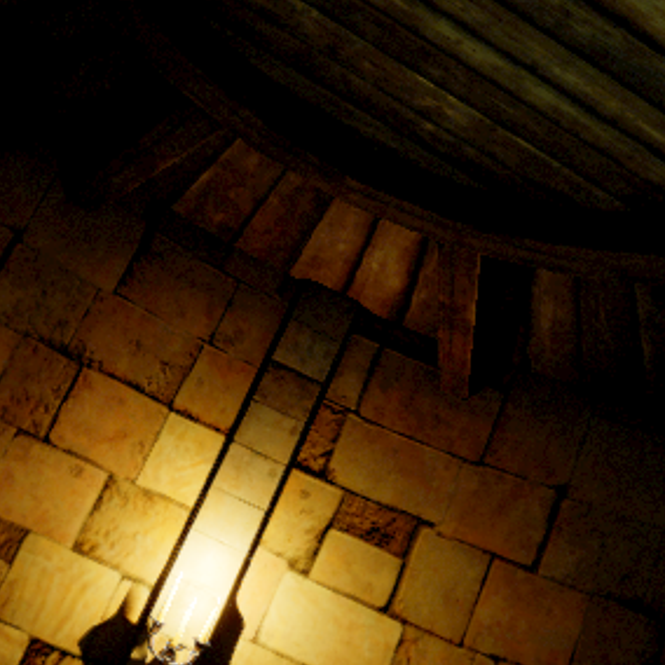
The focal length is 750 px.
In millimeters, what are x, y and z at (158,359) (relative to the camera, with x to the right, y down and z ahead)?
(-1409, 218, 5895)

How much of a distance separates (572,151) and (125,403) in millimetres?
3884

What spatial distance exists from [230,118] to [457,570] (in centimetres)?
375

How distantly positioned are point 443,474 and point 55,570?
3.04 m

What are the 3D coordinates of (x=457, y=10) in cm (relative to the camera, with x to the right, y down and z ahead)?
(43, -114, 273)

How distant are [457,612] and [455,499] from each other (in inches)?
32.4

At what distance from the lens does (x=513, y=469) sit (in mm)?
5858

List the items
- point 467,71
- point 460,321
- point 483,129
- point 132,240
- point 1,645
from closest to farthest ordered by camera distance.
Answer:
point 467,71 → point 483,129 → point 460,321 → point 1,645 → point 132,240

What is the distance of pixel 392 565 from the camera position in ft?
18.7

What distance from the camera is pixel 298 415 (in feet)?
19.5

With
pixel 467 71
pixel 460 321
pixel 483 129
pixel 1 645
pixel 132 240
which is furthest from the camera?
pixel 132 240

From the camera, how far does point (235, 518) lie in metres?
5.63

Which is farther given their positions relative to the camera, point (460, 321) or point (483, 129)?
point (460, 321)

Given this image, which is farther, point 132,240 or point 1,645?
point 132,240

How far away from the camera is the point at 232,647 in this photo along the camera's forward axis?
5.49 metres

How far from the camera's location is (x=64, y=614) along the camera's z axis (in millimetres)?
5314

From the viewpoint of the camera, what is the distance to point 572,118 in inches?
118

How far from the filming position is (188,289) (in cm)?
609

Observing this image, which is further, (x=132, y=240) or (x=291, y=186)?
(x=132, y=240)

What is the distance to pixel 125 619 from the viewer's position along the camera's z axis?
5419mm

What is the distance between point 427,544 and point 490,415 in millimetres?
1139

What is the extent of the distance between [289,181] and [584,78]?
2.42 m

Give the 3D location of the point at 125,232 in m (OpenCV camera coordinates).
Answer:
(-1.67, -0.79, 5.90)
